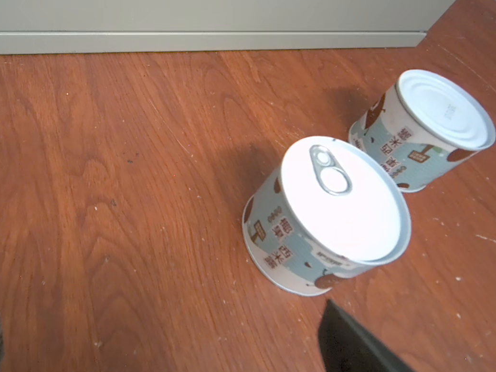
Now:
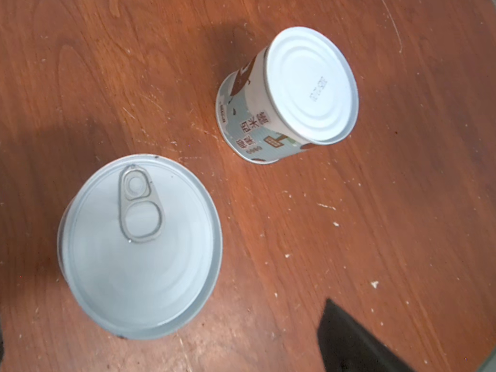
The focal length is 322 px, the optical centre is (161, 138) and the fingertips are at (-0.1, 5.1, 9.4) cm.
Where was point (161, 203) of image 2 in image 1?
[346, 172]
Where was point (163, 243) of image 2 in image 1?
[356, 199]
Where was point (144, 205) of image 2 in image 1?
[333, 171]
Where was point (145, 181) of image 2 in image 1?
[329, 156]
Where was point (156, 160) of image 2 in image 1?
[334, 142]
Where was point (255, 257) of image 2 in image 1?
[423, 274]
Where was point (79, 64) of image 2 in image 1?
[238, 110]
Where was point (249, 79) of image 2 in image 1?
[384, 109]
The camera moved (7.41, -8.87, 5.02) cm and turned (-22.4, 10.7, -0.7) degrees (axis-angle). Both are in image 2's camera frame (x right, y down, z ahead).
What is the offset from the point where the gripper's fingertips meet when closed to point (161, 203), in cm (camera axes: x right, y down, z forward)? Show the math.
In image 1: (346, 172)
Lens distortion: small
With the camera's turn undone = (346, 172) rotated by (22.4, -10.7, 0.7) degrees = (278, 47)
Disparity in y = 47 - 203 = -156 px
Pixels from centre = 47 - 138 = -91 px
Depth = (focal length · move down - pixels from centre · move ahead) / disparity = (322 · (-8.87) - (-91) · 5.02) / (-156) = (-2856.14 - (-456.82)) / (-156) = -2399.32 / (-156) = 15.4 cm
Right of the camera ≈ 0.0 cm
Down from the camera ≈ 2.9 cm
Offset = (right, down, depth) - fingertips = (0.0, 2.9, 15.4) - (-0.1, 5.1, 9.4) = (0.1, -2.2, 6.0) cm
Is that point where the fingertips would close? no
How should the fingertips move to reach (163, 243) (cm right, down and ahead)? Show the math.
In image 1: (356, 199)
Lens distortion: small
With the camera's turn undone = (356, 199) rotated by (22.4, -10.7, 0.7) degrees = (281, 73)
Disparity in y = 73 - 243 = -170 px
Pixels from centre = 73 - 138 = -65 px
Depth = (focal length · move down - pixels from centre · move ahead) / disparity = (322 · (-8.87) - (-65) · 5.02) / (-170) = (-2856.14 - (-326.3)) / (-170) = -2529.84 / (-170) = 14.9 cm
Right of the camera ≈ 0.1 cm
Down from the camera ≈ 4.5 cm
Offset = (right, down, depth) - fingertips = (0.1, 4.5, 14.9) - (-0.1, 5.1, 9.4) = (0.2, -0.6, 5.5) cm
Is that point where the fingertips would close? no
